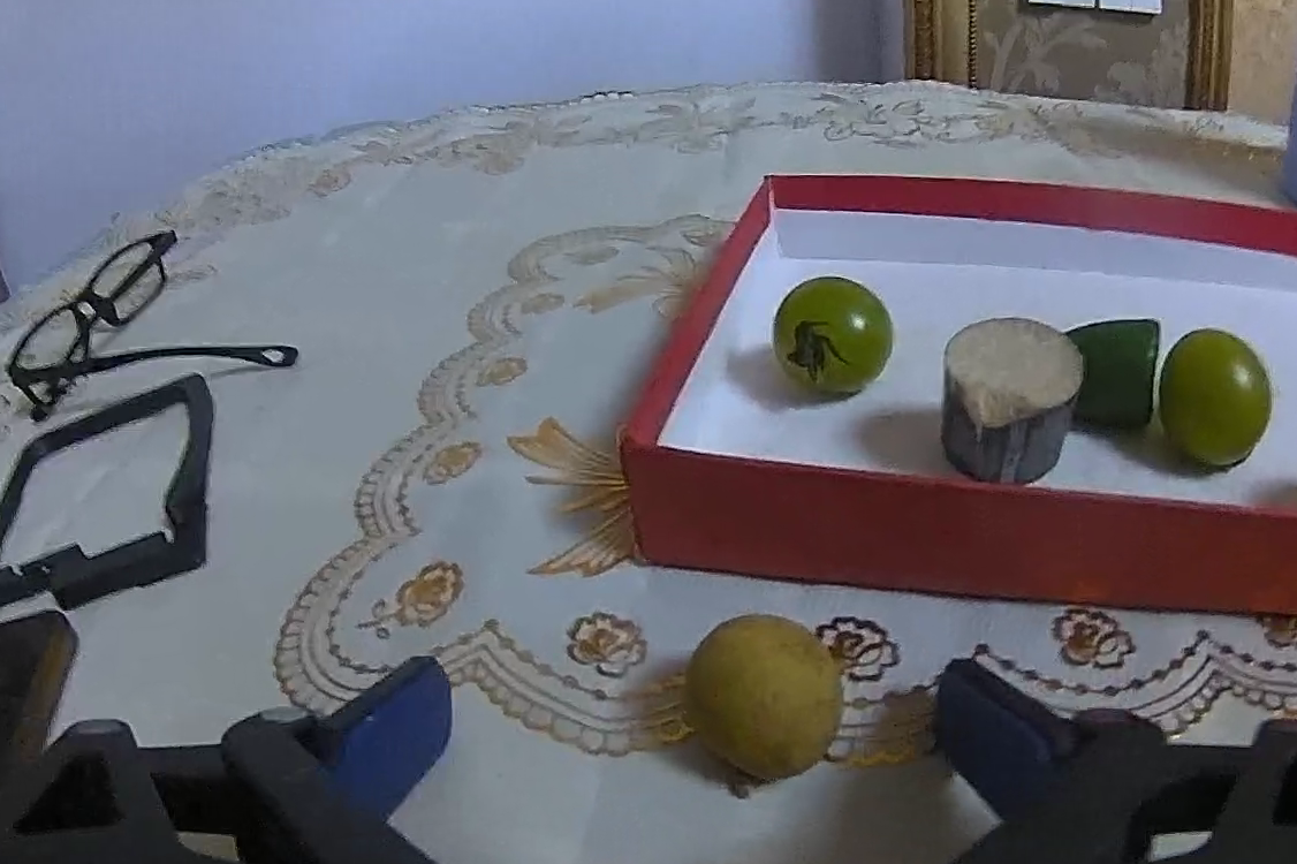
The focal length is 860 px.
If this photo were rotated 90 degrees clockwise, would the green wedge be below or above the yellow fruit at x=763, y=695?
below

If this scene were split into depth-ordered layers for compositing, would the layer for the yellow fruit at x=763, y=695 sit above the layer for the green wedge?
yes

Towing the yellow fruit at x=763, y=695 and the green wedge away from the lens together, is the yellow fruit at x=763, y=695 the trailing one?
yes

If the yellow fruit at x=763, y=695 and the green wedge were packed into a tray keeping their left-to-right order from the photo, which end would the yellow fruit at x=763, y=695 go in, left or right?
left

